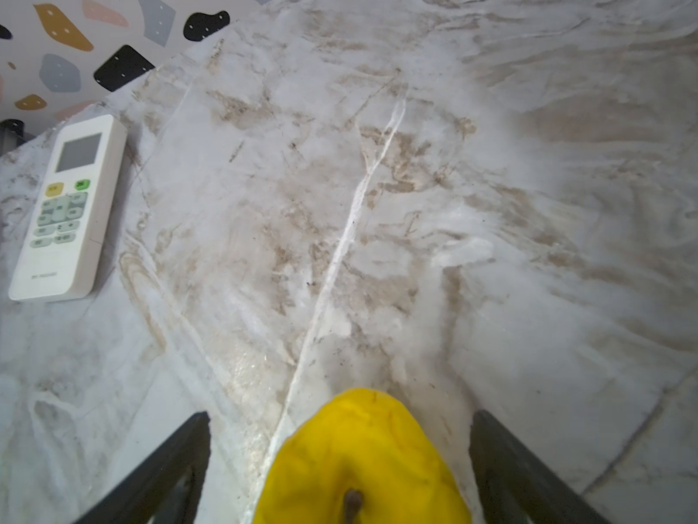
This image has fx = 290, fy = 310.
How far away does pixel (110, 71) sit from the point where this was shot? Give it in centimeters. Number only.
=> 29.9
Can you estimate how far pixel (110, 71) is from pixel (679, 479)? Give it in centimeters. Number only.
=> 49.1
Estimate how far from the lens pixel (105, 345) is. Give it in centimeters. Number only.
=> 17.8
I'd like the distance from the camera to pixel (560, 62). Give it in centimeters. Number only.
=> 16.7
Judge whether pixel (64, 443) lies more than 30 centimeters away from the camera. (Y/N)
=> N
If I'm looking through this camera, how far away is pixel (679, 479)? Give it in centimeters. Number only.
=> 11.0
